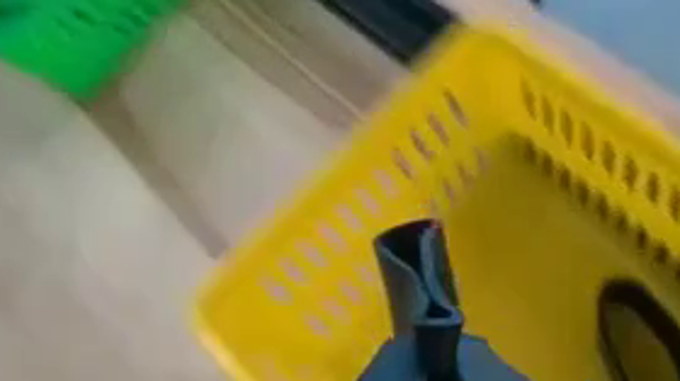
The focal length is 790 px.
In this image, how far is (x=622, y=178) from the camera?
0.20 metres

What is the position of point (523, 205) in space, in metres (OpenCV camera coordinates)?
(0.056, 0.005, 0.239)

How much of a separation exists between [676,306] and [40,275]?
0.723 feet

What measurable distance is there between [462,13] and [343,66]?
4.9 cm

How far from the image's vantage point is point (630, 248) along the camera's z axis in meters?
0.22

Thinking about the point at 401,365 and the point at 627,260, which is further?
the point at 627,260

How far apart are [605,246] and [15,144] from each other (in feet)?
0.78

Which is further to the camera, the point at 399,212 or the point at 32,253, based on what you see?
the point at 32,253

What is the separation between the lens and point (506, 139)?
237mm

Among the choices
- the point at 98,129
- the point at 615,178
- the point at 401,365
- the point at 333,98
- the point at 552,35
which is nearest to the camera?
the point at 401,365

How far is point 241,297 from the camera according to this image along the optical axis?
208mm

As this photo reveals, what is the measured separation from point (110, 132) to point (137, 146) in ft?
0.05

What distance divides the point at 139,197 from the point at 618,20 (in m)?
0.85

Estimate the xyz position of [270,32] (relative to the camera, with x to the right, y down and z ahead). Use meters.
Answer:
(-0.026, -0.060, 0.309)

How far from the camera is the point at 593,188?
0.22 meters

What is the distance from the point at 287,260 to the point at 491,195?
70 millimetres

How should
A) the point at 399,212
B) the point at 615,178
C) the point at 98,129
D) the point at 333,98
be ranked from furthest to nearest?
the point at 98,129 > the point at 333,98 > the point at 399,212 > the point at 615,178

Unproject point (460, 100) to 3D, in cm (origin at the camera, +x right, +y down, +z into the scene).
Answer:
(3.3, -2.4, 21.8)

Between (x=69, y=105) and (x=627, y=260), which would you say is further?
(x=69, y=105)

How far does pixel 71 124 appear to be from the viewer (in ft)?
1.06

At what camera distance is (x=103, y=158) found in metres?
0.31

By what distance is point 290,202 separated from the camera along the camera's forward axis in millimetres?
206

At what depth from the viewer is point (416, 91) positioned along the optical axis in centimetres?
20.8
